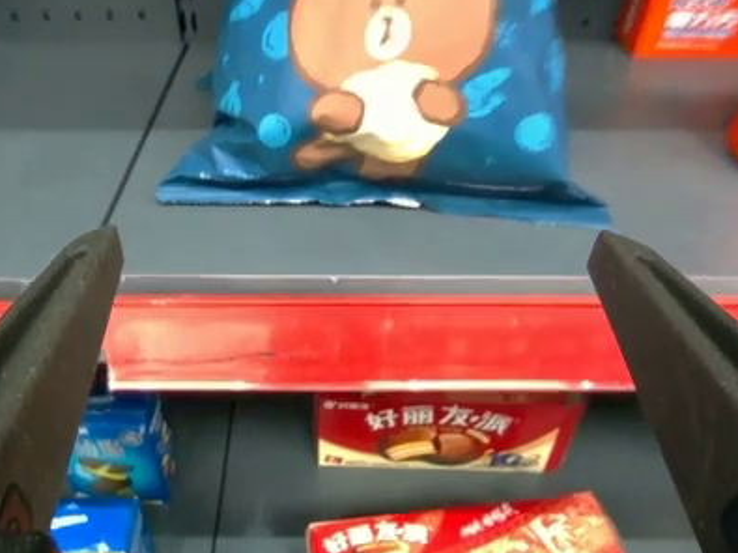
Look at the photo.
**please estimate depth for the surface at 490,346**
27.1 centimetres

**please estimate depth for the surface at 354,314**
26.0 centimetres

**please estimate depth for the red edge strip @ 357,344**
26.6 centimetres

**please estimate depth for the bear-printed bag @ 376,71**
27.4 centimetres

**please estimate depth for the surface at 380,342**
26.6 centimetres

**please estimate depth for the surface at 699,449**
9.3 centimetres

